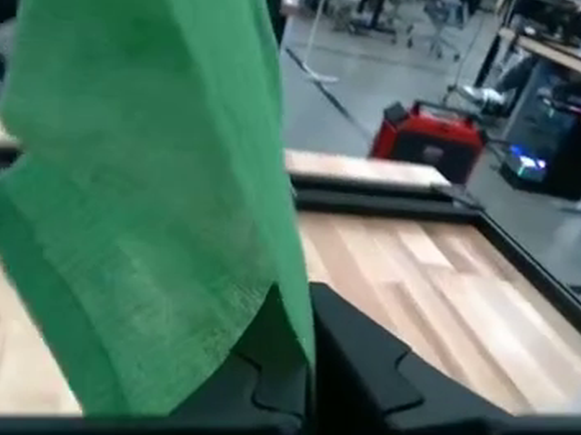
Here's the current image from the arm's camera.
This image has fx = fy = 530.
Along the approach direction, how far must the gripper still advance to reach the green cloth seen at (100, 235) in centimeters?
=> 1.5 cm in the pointing direction.
Looking at this wrist-camera photo, should the end effector go up or down to be pointed right at the green cloth?
=> Head up to aim at the green cloth.
How far to the side of the end effector does the green cloth lie in centimeters?
=> Looks like 4.4 cm to the left.
